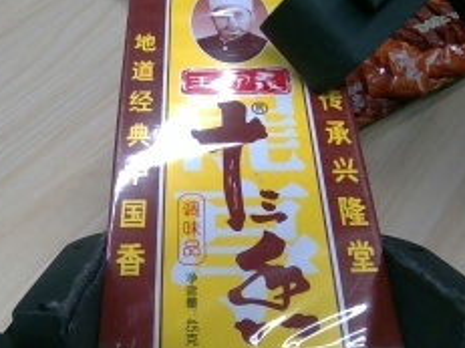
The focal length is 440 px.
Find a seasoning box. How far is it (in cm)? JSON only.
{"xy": [248, 284], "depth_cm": 7.7}
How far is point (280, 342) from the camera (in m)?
0.07
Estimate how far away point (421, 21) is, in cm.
23.5
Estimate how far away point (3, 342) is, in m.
0.06
